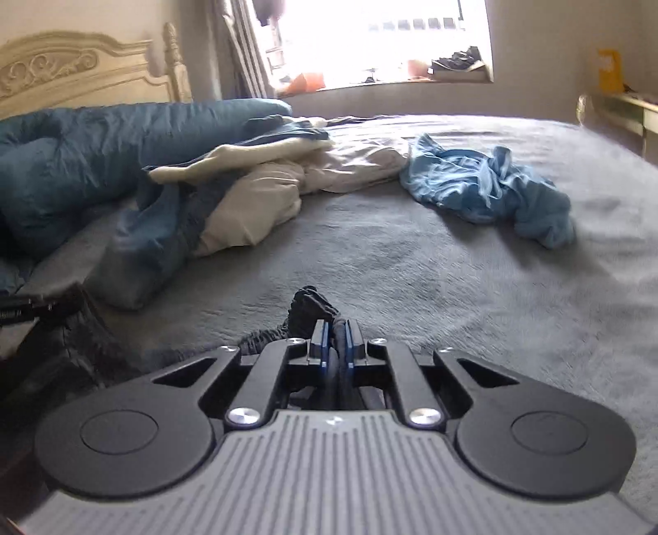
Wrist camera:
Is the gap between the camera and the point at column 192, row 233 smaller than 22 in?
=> Yep.
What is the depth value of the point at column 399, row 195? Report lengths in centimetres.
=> 39.3 cm.
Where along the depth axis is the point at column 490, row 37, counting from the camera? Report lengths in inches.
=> 47.1 in.
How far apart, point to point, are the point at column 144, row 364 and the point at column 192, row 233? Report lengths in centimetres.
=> 18.5 cm.
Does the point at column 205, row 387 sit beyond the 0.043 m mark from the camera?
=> Yep.
